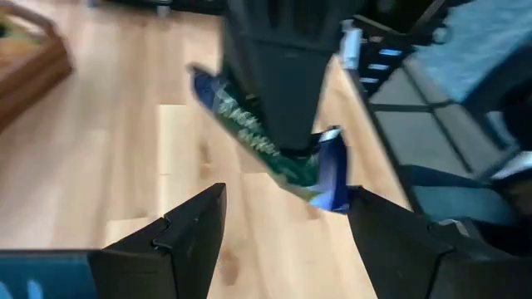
**Relative to the claw's center line in the wrist camera, how far up or down is the wooden tray at pixel 39,70? In inches, please.**
A correction of 1.6 inches up.

**What is the lateral distance, with direction, from the gripper tips to the wooden tray at pixel 39,70? In inches, please.**
9.9 inches to the left to line up with the wooden tray at pixel 39,70.

**distance camera the wooden tray at pixel 39,70
In inches, please.**
It's roughly 11.0 inches from the lens.

